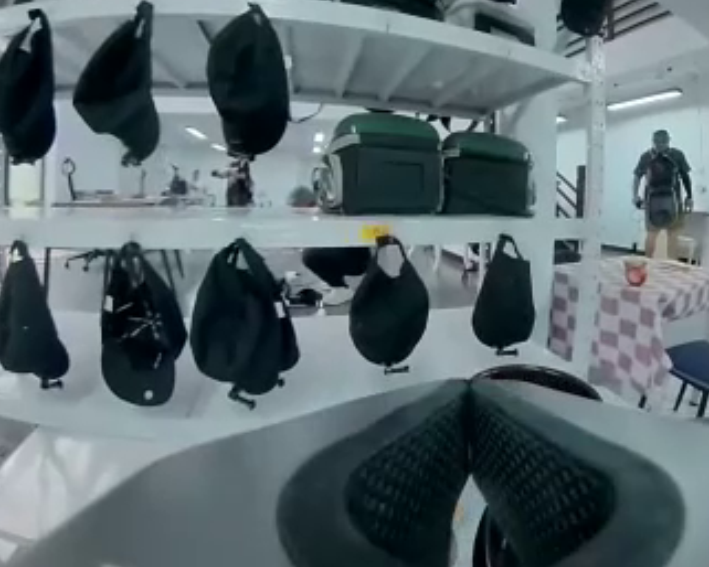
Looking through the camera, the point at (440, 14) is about 70 cm away.
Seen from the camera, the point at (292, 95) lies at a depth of 110 cm.
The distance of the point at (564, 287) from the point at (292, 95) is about 133 cm.
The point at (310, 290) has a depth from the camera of 266 cm.
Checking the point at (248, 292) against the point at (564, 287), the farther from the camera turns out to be the point at (564, 287).
